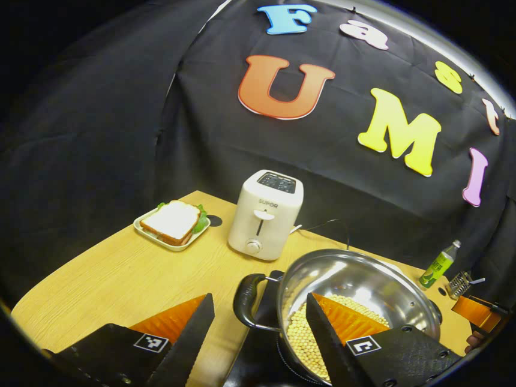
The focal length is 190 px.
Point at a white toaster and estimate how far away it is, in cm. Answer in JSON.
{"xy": [270, 200], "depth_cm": 32.5}
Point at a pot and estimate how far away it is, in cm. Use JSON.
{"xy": [342, 272], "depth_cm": 26.9}
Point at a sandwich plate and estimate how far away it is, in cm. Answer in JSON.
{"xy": [147, 233], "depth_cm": 30.6}
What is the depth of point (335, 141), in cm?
56.0
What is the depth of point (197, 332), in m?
0.099
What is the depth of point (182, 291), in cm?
24.1
